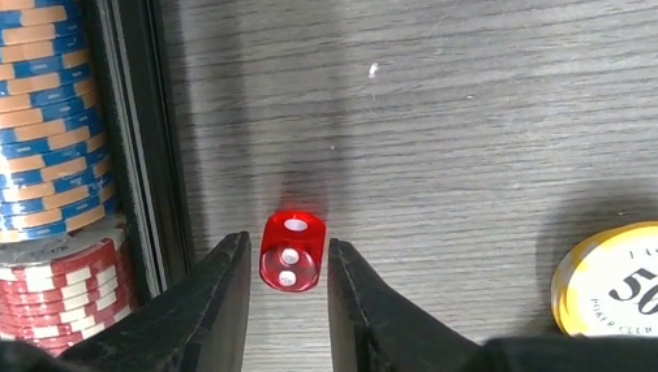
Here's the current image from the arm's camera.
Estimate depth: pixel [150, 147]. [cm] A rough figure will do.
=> 14 cm.
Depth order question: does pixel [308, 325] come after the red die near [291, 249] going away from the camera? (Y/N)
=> Y.
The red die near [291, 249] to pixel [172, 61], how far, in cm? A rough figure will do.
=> 6 cm.
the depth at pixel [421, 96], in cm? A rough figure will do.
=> 15 cm.
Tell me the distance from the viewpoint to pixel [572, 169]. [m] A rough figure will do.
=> 0.16 m.
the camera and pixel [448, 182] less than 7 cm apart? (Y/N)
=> N.
